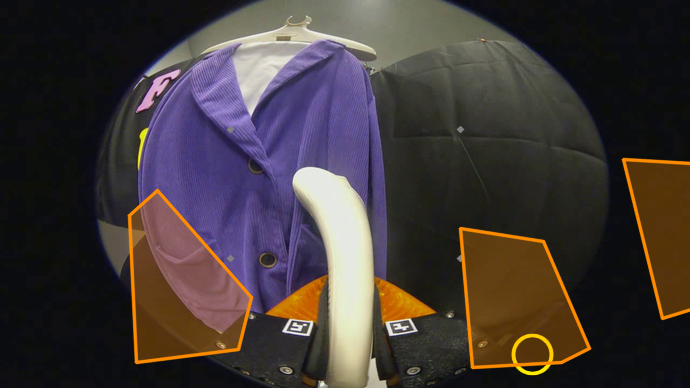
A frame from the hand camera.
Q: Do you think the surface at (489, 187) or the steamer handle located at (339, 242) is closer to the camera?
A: steamer handle located at (339, 242)
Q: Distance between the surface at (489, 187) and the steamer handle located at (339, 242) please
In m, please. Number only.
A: 0.497
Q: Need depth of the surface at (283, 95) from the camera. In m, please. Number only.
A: 0.167
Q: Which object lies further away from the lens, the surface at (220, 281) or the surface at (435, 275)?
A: surface at (435, 275)
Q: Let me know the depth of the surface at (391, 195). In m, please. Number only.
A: 0.748
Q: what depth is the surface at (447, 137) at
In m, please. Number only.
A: 0.513
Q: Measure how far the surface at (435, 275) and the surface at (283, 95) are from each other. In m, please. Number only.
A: 0.691
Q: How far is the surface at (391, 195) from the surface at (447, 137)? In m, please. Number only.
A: 0.364
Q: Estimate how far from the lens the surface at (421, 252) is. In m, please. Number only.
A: 0.588
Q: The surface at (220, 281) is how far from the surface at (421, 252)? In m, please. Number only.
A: 0.617
